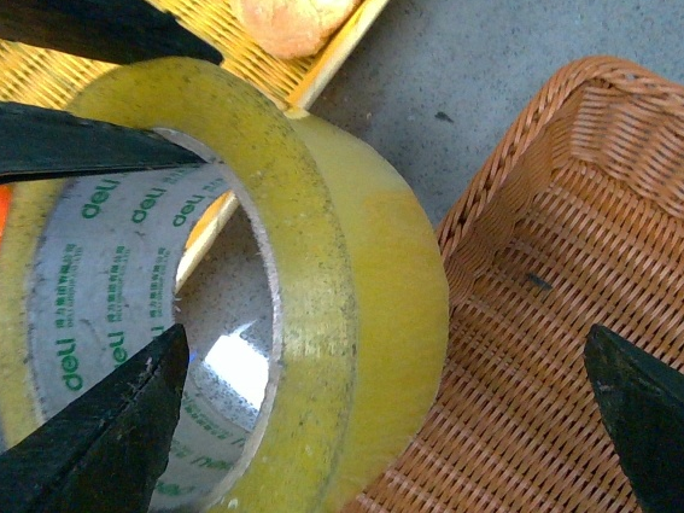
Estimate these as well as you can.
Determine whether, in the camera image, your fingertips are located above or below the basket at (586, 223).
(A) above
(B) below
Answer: B
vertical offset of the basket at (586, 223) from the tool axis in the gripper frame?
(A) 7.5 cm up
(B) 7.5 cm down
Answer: B
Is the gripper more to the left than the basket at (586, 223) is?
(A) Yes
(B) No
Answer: A
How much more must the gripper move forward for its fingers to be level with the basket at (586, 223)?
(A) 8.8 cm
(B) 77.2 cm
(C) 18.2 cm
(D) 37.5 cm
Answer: C
